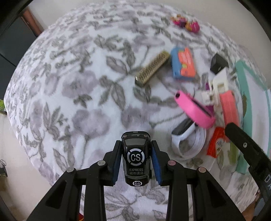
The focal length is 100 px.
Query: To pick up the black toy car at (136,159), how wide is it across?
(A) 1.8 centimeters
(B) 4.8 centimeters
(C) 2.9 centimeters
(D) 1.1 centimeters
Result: C
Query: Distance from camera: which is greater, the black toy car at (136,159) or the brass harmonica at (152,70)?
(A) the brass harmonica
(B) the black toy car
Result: A
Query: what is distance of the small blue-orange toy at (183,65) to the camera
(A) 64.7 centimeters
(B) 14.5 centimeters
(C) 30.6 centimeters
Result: B
